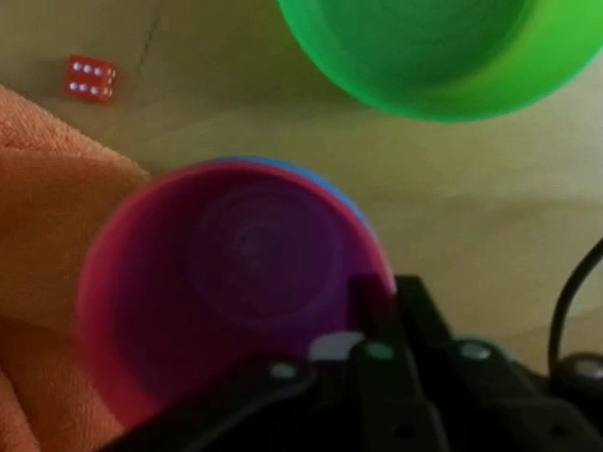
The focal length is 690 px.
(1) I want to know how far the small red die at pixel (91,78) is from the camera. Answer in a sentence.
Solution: Relative to the camera, the small red die at pixel (91,78) sits at a depth of 25.6 centimetres.
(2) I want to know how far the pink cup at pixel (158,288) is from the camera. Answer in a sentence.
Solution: Relative to the camera, the pink cup at pixel (158,288) sits at a depth of 20.1 centimetres.
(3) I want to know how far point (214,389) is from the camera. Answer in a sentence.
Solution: Relative to the camera, point (214,389) sits at a depth of 11.3 centimetres.
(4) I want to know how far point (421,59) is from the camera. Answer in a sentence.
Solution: Relative to the camera, point (421,59) sits at a depth of 27.0 centimetres.
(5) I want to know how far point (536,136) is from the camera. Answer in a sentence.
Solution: Relative to the camera, point (536,136) sits at a depth of 27.8 centimetres.
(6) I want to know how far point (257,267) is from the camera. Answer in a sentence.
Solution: Relative to the camera, point (257,267) sits at a depth of 21.6 centimetres.
